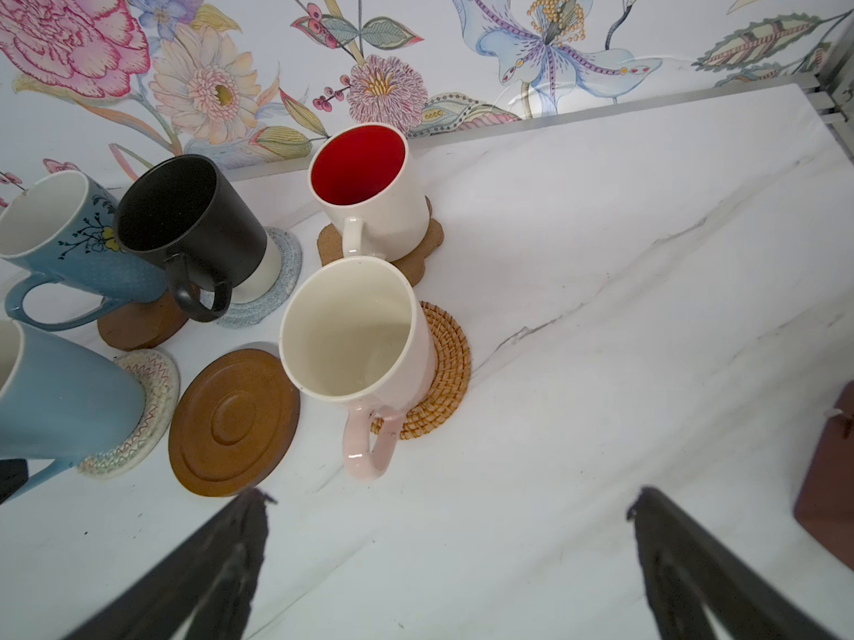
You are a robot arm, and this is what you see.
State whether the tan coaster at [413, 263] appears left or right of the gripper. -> left
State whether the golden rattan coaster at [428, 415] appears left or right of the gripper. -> left
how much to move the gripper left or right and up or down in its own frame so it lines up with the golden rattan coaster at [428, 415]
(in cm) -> 1.7 centimetres left, 10.9 centimetres down
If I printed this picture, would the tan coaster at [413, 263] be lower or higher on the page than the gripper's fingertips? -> higher
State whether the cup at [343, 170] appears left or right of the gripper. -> left
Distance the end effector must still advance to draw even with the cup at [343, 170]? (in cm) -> roughly 28.1 centimetres
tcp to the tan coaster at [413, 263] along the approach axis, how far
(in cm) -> roughly 25.8 centimetres
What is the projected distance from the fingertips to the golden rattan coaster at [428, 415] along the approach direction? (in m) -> roughly 0.153 metres
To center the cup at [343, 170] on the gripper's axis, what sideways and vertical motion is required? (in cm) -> 9.5 centimetres left, 3.7 centimetres up
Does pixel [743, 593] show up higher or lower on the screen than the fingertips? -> lower
